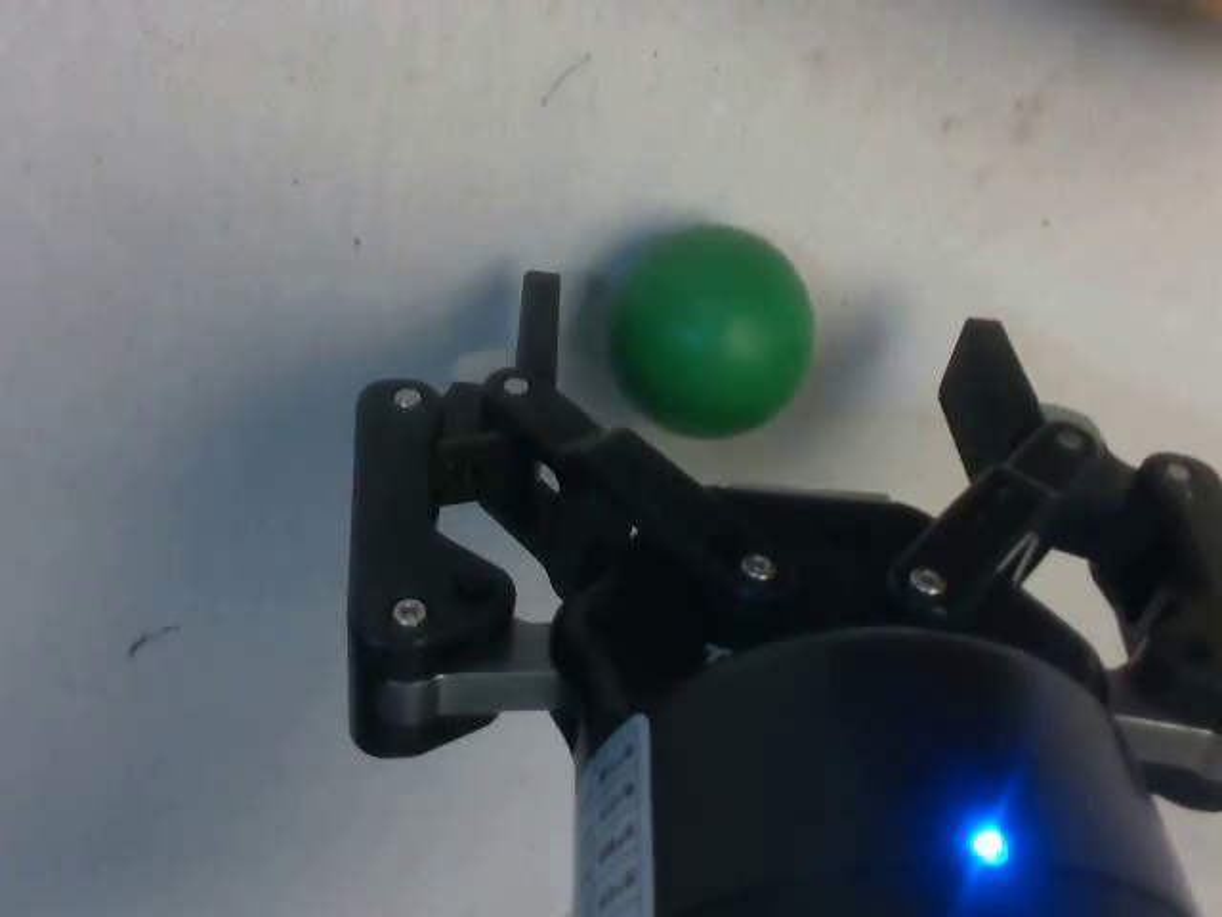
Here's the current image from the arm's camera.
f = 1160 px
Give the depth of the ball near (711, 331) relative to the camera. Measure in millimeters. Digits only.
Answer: 225
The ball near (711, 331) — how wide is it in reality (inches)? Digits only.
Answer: 1.7
